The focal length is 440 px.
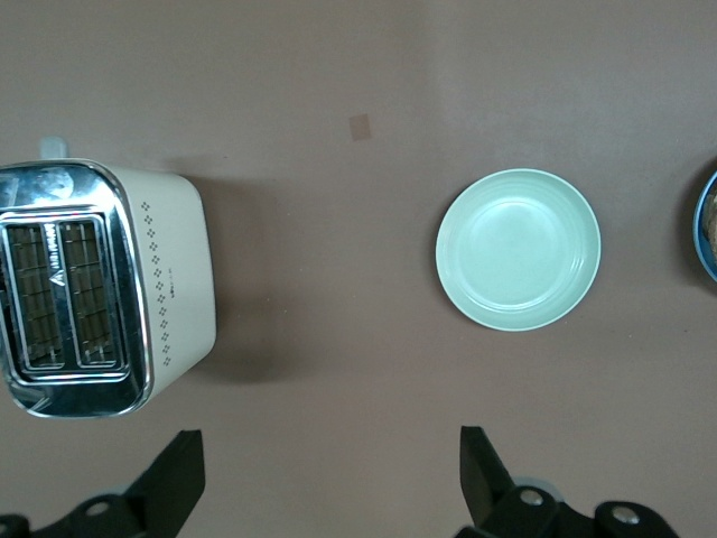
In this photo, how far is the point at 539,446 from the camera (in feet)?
1.937

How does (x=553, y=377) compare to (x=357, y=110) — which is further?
(x=553, y=377)

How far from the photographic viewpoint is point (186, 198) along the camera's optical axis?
1.681 ft

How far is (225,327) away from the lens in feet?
1.940

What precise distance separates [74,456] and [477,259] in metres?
0.646

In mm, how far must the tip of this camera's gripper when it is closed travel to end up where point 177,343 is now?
354

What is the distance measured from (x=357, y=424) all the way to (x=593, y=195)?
42.9cm

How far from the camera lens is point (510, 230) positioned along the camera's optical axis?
21.38 inches

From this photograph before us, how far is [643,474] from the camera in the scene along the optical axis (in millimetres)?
588

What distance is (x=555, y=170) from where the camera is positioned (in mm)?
536

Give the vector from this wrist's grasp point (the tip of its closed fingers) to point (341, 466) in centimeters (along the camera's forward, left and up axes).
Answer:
(44.9, 1.9, -21.1)

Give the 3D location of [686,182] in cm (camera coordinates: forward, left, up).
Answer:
(52.9, -39.8, 11.3)

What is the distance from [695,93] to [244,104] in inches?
21.49

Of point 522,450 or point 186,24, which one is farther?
point 522,450

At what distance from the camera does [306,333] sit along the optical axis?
586 mm

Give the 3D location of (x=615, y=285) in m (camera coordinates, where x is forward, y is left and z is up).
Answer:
(0.552, -0.324, -0.015)

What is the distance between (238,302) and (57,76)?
1.213ft

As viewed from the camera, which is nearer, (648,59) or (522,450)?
(648,59)

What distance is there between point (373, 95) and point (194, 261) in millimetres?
296

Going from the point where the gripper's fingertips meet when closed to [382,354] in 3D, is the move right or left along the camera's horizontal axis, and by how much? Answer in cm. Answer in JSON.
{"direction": "right", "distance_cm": 3.8}

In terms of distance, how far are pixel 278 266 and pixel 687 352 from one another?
54.5cm

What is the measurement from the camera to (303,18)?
0.527 metres

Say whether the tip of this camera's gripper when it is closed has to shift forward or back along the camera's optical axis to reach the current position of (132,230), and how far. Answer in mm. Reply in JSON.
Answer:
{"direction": "forward", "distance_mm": 232}

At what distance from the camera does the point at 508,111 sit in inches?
20.83

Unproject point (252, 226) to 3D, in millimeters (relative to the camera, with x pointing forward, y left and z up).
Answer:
(568, 143, 61)
